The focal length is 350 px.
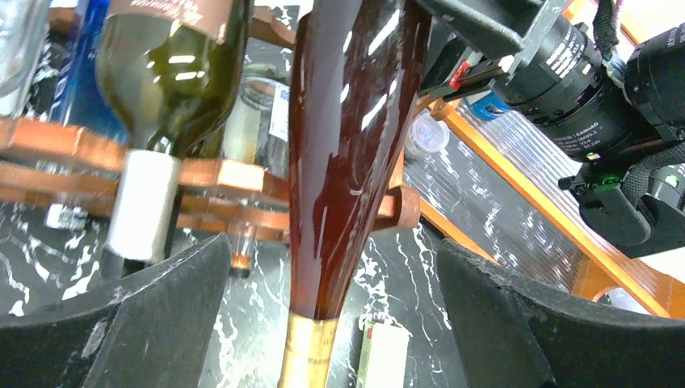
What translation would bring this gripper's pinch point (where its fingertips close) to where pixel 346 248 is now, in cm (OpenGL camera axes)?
(0.8, -0.9, -3.6)

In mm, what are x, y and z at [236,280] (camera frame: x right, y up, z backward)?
(-126, -104, -438)

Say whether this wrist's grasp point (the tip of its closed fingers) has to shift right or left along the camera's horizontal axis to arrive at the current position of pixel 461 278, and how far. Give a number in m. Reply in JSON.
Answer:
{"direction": "right", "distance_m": 0.045}

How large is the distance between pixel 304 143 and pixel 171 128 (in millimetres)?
73

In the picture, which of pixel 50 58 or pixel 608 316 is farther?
pixel 50 58

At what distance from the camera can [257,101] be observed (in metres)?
0.480

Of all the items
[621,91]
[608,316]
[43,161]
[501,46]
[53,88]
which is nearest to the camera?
[608,316]

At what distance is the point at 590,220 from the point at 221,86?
10.52 inches

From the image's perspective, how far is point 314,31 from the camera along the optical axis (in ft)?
0.609

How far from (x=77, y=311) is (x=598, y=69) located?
0.273 meters

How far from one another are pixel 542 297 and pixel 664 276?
0.654 m

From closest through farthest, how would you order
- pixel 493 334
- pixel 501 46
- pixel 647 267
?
pixel 493 334 → pixel 501 46 → pixel 647 267

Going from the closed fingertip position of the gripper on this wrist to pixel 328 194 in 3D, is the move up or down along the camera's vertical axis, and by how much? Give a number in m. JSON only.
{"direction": "up", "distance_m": 0.019}

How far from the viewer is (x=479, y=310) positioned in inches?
4.06

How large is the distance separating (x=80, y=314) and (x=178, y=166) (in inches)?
5.53

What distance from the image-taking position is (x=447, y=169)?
0.605m

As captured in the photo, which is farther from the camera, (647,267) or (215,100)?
(647,267)

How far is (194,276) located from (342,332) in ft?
1.326

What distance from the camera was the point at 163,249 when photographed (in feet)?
0.619

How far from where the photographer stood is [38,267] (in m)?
0.363

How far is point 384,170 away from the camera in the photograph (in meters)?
0.187

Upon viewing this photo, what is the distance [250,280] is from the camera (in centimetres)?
44.5

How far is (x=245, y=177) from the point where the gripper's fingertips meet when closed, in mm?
81

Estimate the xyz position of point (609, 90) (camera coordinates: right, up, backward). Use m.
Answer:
(0.169, 0.066, -0.213)

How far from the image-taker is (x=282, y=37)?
0.377 meters

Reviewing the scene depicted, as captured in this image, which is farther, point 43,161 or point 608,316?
point 43,161

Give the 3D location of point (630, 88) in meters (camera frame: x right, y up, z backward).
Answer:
(0.173, 0.064, -0.203)
